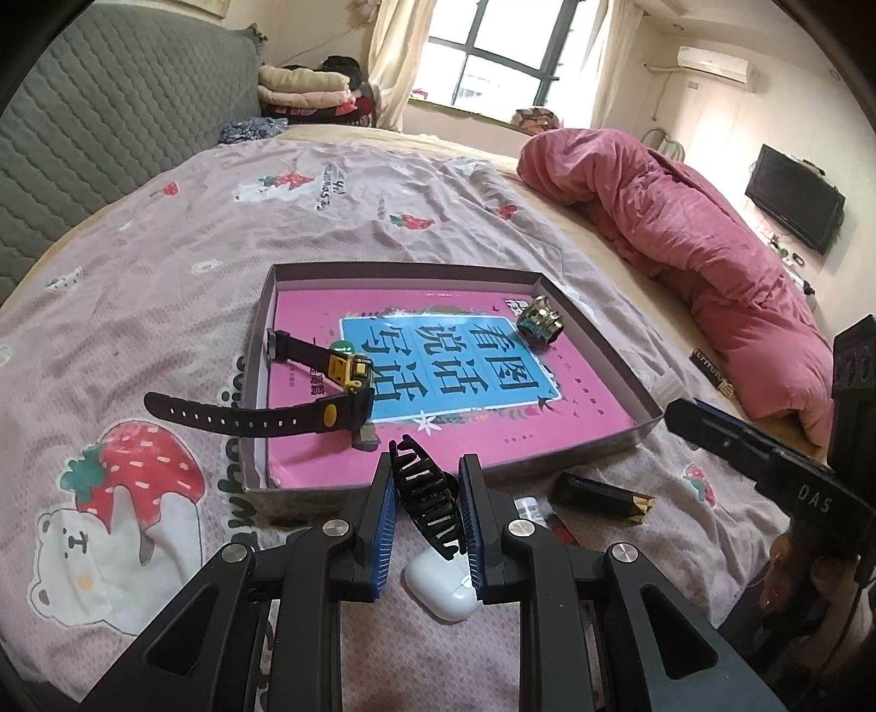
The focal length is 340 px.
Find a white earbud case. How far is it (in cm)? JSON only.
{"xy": [441, 589], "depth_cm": 14.2}
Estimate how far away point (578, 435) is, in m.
0.243
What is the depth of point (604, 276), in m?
0.478
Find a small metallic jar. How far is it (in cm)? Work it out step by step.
Position in the image: (540, 321)
Edges: (524, 308), (556, 340)
Size in pixels = sqrt((556 - 524)^2 + (340 - 308)^2) = 45 px
Real size ≈ 4.2 cm
Distance from the camera = focal length * real size / size in pixels = 340 * 4.2 / 45 = 31.7 cm
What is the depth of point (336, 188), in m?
0.522
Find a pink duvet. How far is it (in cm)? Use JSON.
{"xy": [684, 218], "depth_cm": 50.4}
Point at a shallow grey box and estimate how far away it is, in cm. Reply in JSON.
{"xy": [263, 328], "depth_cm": 23.3}
